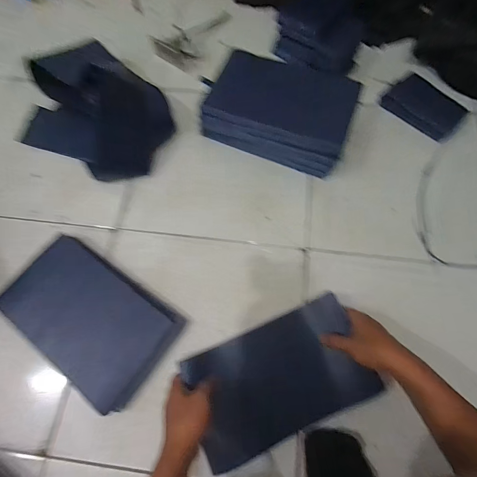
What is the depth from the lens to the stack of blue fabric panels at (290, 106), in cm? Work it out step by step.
Edge pixels: (211, 87), (348, 132)
Real size parallel to the image plane ≈ 32.4 cm
Size in pixels = sqrt((348 - 211)^2 + (132 - 87)^2) = 144 px
Focal length ≈ 280 px
Depth = focal length * real size / size in pixels = 280 * 32.4 / 144 = 63.0 cm
